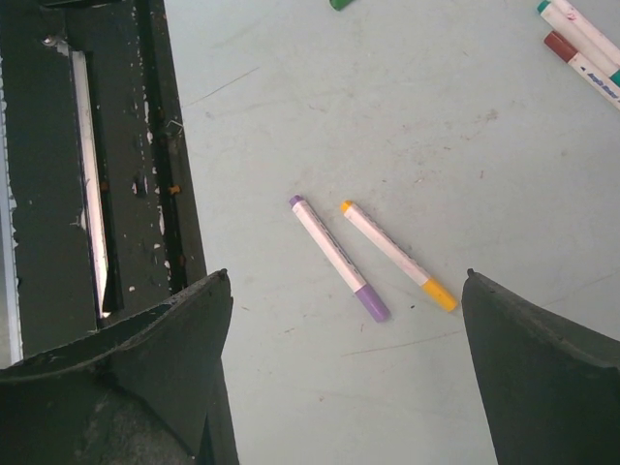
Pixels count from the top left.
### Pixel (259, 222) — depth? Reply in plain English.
354 mm or so.

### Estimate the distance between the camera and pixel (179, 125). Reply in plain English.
Estimated at 375 mm.

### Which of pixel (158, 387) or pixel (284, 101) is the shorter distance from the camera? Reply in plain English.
Closer: pixel (158, 387)

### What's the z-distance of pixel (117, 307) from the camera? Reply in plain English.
Looks like 348 mm.

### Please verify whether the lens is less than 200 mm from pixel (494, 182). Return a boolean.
False

